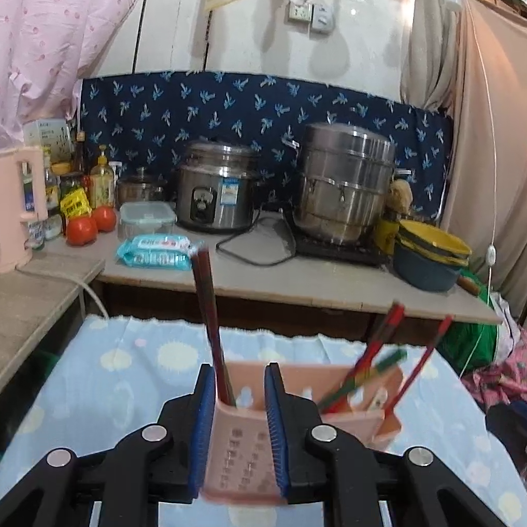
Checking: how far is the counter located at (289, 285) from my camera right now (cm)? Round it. About 69 cm
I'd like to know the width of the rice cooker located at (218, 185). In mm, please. About 224 mm
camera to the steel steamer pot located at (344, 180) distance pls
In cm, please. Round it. About 76 cm
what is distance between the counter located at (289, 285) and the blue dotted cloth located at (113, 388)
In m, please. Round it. About 0.44 m
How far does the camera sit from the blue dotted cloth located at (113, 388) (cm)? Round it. About 38 cm
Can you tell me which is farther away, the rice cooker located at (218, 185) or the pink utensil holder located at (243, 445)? The rice cooker
